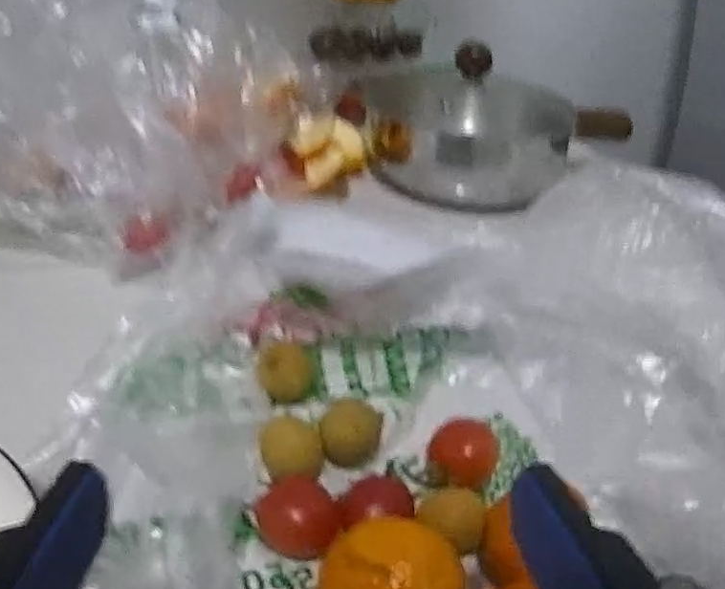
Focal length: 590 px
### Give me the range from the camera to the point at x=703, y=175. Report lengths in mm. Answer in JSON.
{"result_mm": 565}

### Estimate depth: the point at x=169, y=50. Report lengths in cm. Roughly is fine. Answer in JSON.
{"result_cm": 33}

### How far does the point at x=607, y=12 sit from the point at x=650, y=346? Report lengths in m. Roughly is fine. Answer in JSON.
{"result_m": 0.67}

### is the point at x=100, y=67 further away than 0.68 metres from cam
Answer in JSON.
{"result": false}

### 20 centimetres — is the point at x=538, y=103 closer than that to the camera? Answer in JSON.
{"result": false}

